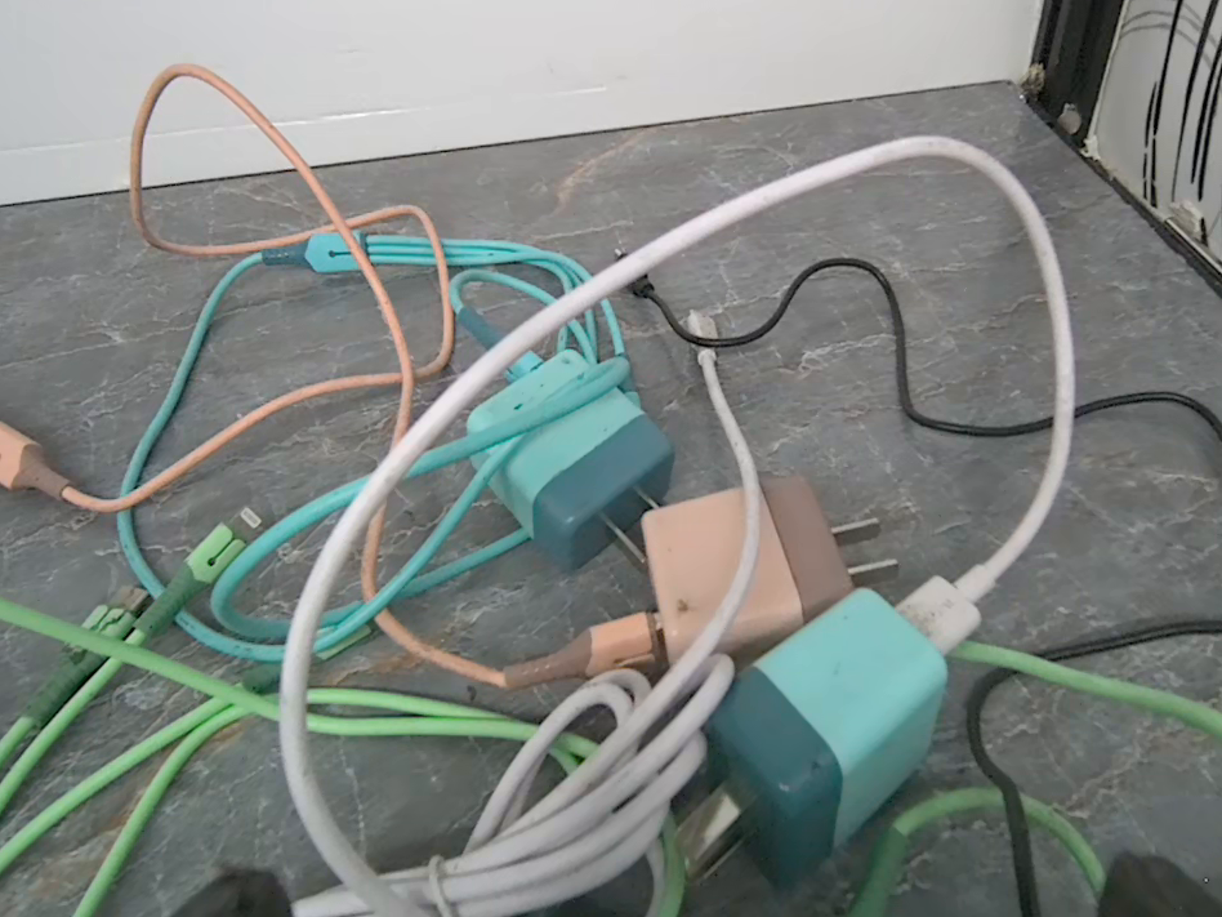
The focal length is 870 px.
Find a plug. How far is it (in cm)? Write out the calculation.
Location: (826, 717)
Edges: (688, 867), (919, 629)
Size in pixels = sqrt((919 - 688)**2 + (867 - 629)**2) = 332 px
Real size ~ 6.2 cm
Depth = focal length * real size / size in pixels = 870 * 6.2 / 332 = 16.2 cm
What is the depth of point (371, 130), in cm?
45.5
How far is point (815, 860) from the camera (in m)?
0.177
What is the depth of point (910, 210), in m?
0.364
